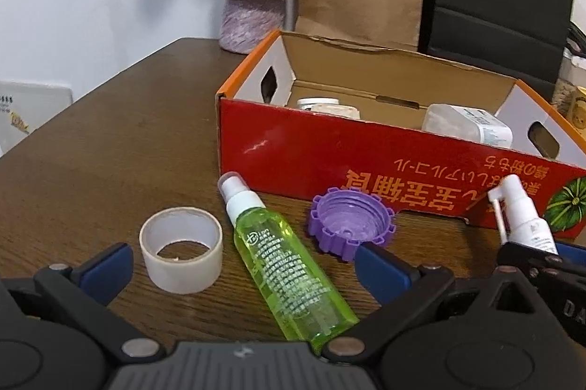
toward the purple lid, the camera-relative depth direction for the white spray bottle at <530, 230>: farther
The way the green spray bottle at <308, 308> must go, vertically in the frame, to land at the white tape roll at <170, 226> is up.
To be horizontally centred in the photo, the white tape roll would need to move right.
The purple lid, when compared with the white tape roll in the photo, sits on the right.
